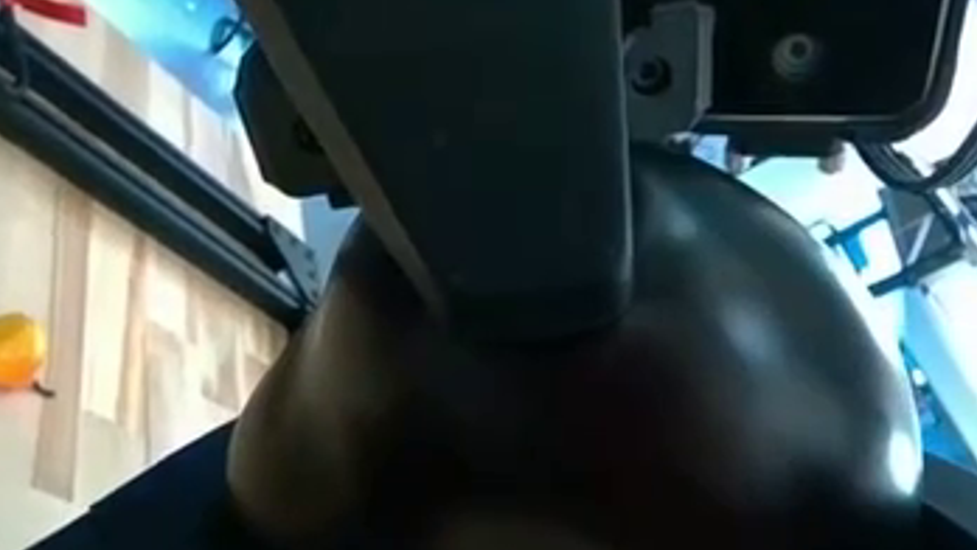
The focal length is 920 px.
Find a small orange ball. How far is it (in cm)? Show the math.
Position in the image: (7, 349)
Edge pixels: (8, 315), (8, 388)
Apparent size = 388 - 315 = 73 px
Physical size ≈ 3.3 cm
Distance = focal length · physical size / apparent size = 920 · 3.3 / 73 = 41.6 cm
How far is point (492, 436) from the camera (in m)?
0.065
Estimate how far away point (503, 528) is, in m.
0.068
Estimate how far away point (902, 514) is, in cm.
7.5
